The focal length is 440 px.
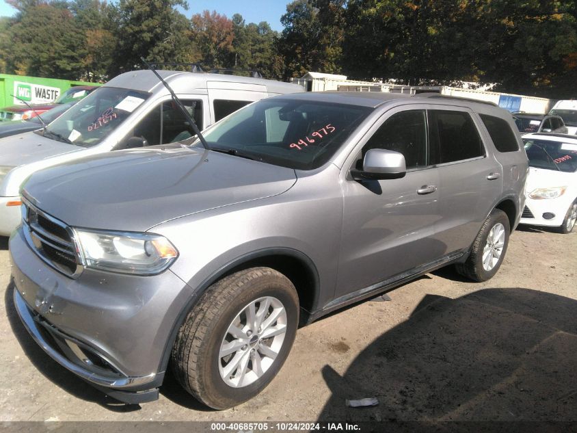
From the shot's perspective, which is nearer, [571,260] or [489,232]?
[489,232]

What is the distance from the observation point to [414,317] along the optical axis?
396 cm

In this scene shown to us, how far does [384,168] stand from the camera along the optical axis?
2.84 m

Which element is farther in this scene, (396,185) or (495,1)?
(495,1)

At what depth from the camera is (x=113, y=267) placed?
2122 millimetres

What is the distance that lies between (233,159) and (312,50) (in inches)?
2027

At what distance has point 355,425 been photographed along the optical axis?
2.59 m

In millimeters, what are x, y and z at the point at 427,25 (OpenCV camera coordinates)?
(9793, -13429, 31274)

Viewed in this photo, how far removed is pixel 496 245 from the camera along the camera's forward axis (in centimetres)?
480

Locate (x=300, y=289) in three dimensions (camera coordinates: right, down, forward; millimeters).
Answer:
(79, 481, 2924)

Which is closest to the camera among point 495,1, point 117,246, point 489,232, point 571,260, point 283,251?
point 117,246

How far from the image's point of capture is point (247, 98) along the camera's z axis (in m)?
6.15

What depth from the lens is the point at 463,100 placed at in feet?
14.1

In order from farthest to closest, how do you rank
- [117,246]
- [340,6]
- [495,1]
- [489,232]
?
[340,6], [495,1], [489,232], [117,246]

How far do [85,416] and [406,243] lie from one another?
2443mm

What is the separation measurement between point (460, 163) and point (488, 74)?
31.5 meters

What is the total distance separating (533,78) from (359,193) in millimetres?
34163

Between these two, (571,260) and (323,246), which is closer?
(323,246)

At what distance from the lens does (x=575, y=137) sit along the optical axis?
8.21 m

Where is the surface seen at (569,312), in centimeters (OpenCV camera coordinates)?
(269, 92, 426)

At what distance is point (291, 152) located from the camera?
3150mm

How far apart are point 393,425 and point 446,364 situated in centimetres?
86

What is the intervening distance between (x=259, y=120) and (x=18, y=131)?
4359 mm
